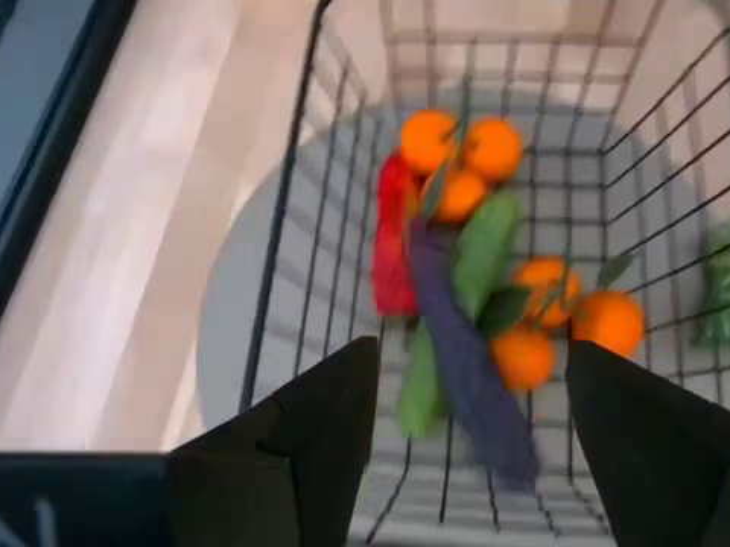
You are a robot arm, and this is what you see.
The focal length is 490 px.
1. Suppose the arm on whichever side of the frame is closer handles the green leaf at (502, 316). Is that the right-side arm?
Yes
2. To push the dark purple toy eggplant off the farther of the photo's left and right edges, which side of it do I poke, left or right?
Right
